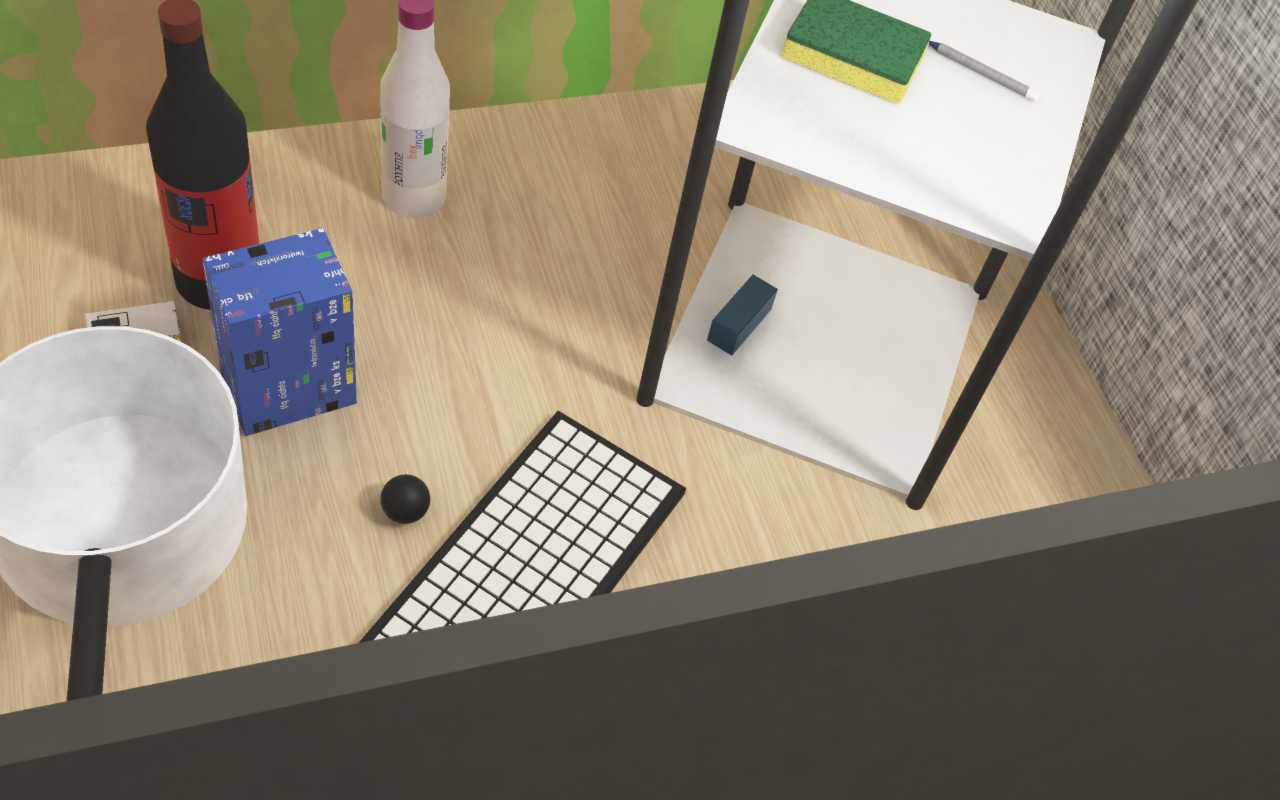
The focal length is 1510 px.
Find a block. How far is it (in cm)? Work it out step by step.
Pixel: (742, 314)
Endpoints: (715, 345), (768, 283)
Apparent size = √((768 − 715)² + (345 − 283)²) = 82 px
Actual size ≈ 7.6 cm
Depth = focal length × actual size / apparent size = 1510 × 7.6 / 82 = 140.0 cm
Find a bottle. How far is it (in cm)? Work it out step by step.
Pixel: (198, 156)
Endpoints: (152, 161), (247, 144)
Apparent size = √((247 − 152)² + (161 − 144)²) = 97 px
Actual size ≈ 7.4 cm
Depth = focal length × actual size / apparent size = 1510 × 7.4 / 97 = 115.2 cm
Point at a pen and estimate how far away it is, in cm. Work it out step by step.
Pixel: (985, 70)
Endpoints: (929, 42), (1038, 97)
Apparent size = √((1038 − 929)² + (97 − 42)²) = 122 px
Actual size ≈ 9.2 cm
Depth = focal length × actual size / apparent size = 1510 × 9.2 / 122 = 113.9 cm
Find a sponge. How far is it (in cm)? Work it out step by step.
Pixel: (857, 46)
Endpoints: (795, 20), (916, 69)
Apparent size = √((916 − 795)² + (69 − 20)²) = 131 px
Actual size ≈ 9.6 cm
Depth = focal length × actual size / apparent size = 1510 × 9.6 / 131 = 110.7 cm
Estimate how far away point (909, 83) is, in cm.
111.0
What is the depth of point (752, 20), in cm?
181.4
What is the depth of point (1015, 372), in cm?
139.5
